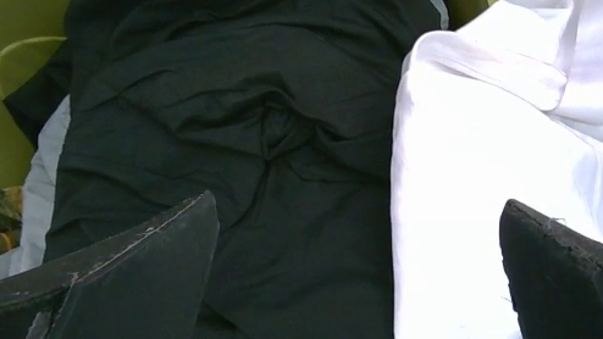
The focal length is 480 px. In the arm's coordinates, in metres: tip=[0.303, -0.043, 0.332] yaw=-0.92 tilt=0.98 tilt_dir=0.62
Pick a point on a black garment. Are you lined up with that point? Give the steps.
Black garment: at (238, 55)
Spot straight below the gripper: (347, 204)
Error right in the image ≈ -0.070 m
Error up in the image ≈ 0.093 m
Image right, in the arm's axes = (cos(yaw), sin(yaw)) = (cos(-0.92), sin(-0.92)) = (0.606, -0.796)
Image up, in the arm's axes = (-sin(yaw), cos(yaw)) = (0.796, 0.606)
Move = error right * image right + error up * image up = -0.070 * (0.606, -0.796) + 0.093 * (0.796, 0.606) = (0.032, 0.112) m
Target = tip + move = (0.303, -0.043) + (0.032, 0.112) = (0.335, 0.069) m
Length of the move = sqrt(0.032^2 + 0.112^2) = 0.116 m
Lined up (within 0.02 m)? 0.116 >= 0.02, so no
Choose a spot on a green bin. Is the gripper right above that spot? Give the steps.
Green bin: at (21, 12)
Spot straight below the gripper: (347, 204)
Error right in the image ≈ -0.224 m
Error up in the image ≈ 0.128 m
Image right, in the arm's axes = (cos(yaw), sin(yaw)) = (cos(-0.92), sin(-0.92)) = (0.606, -0.796)
Image up, in the arm's axes = (-sin(yaw), cos(yaw)) = (0.796, 0.606)
Move = error right * image right + error up * image up = -0.224 * (0.606, -0.796) + 0.128 * (0.796, 0.606) = (-0.034, 0.256) m
Target = tip + move = (0.303, -0.043) + (-0.034, 0.256) = (0.269, 0.213) m
Length of the move = sqrt((-0.034)^2 + 0.256^2) = 0.258 m
Lined up (within 0.02 m)? 0.258 >= 0.02, so no
